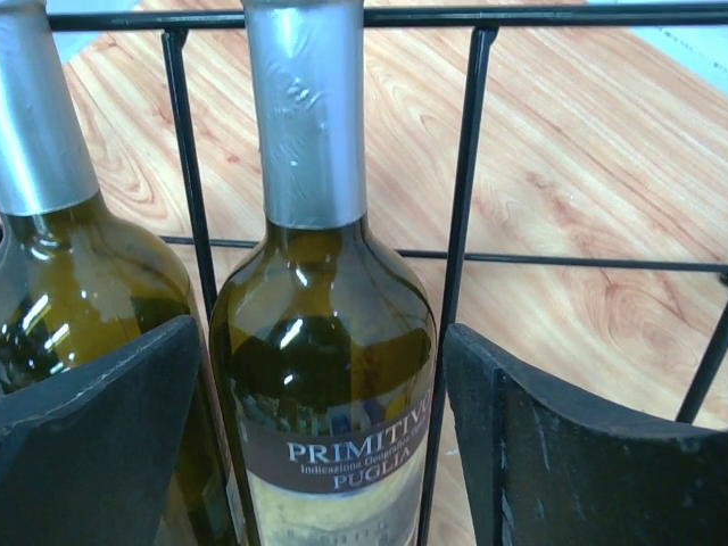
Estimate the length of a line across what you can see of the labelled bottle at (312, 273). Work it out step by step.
Physical span ≈ 5.6 cm
Edge pixels: (231, 273), (413, 273)
Span in the image = 413 - 231 = 182 px
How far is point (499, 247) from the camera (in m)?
0.31
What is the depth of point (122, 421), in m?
0.10
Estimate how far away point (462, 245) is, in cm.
15.1
